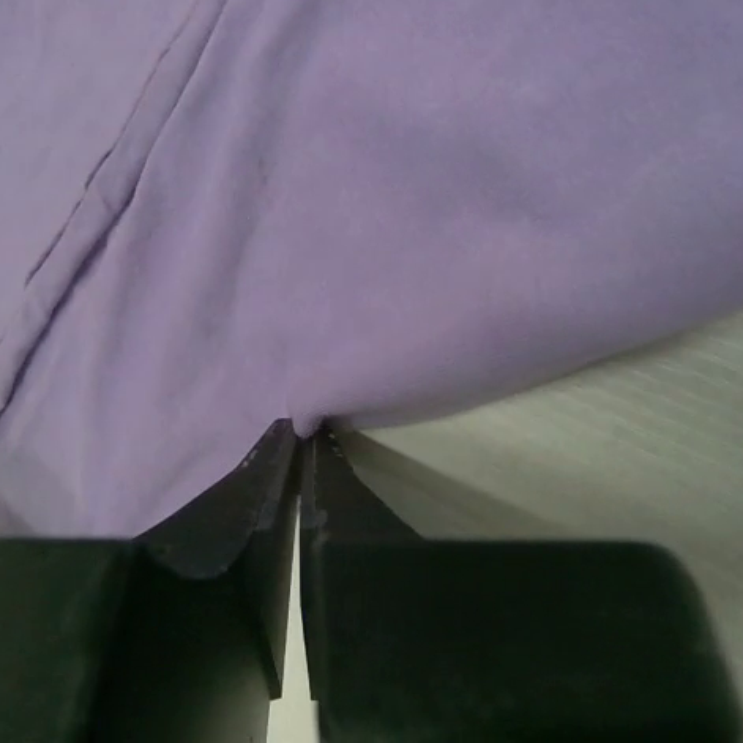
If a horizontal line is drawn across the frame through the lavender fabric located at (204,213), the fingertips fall below it.
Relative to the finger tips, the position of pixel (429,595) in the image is lower.
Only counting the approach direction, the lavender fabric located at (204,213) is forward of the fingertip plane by 5.4cm.
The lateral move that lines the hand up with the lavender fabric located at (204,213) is 2.7cm left.
